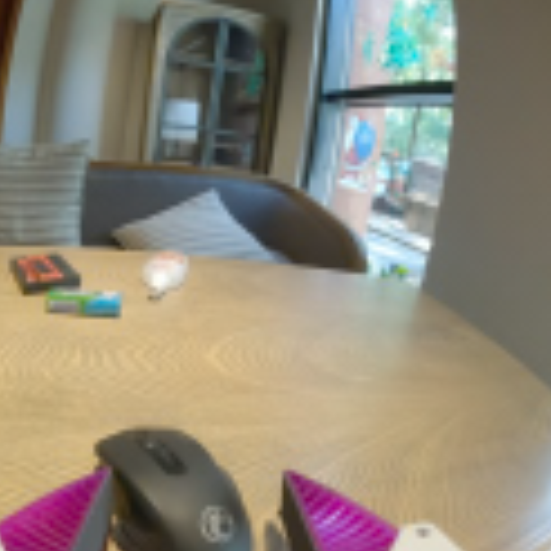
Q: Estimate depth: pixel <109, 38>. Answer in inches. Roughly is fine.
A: The depth is 86 in.
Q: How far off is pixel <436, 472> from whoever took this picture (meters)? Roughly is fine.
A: The depth is 0.27 m.
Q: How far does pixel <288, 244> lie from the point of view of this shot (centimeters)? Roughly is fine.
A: The depth is 162 cm.
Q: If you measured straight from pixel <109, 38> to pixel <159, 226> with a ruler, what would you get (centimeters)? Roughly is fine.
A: ~184 cm
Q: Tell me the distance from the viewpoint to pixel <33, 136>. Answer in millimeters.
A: Pixel <33, 136> sits about 2332 mm away.
